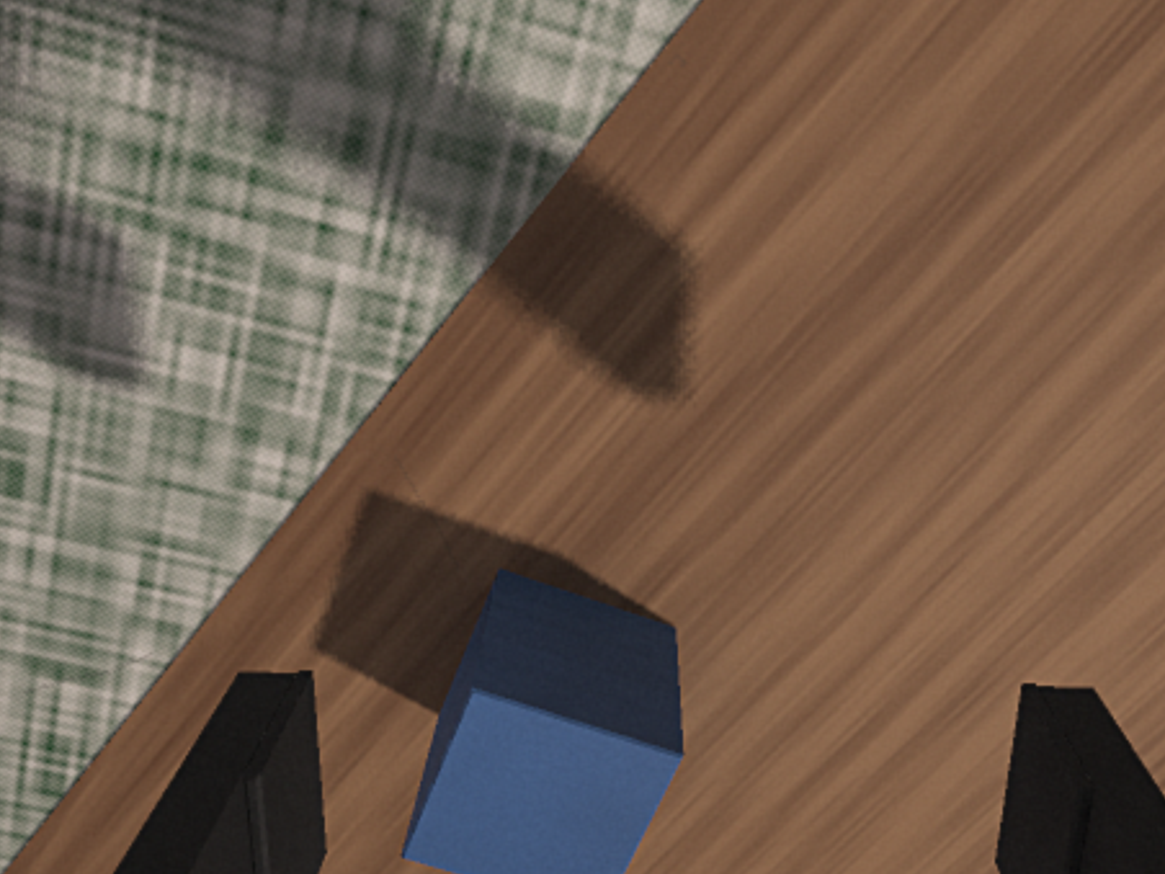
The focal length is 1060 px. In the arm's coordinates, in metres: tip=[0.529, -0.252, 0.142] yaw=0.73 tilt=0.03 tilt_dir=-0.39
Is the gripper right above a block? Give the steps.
Block: at (550, 746)
Where the gripper would land: (656, 498)
Error right in the image ≈ -0.014 m
Error up in the image ≈ -0.022 m
Image right, in the arm's axes = (cos(yaw), sin(yaw)) = (cos(0.73), sin(0.73)) = (0.745, 0.667)
Image up, in the arm's axes = (-sin(yaw), cos(yaw)) = (-0.667, 0.745)
Move = error right · image right + error up · image up = -0.014 · (0.745, 0.667) + (-0.022) · (-0.667, 0.745) = (0.004, -0.026) m
New position = tip + move = (0.529, -0.252) + (0.004, -0.026) = (0.533, -0.278) m
Length of the move = √(0.004² + (-0.026)²) = 0.026 m
Lined up (within 0.02 m)? 0.026 ≥ 0.02, so no
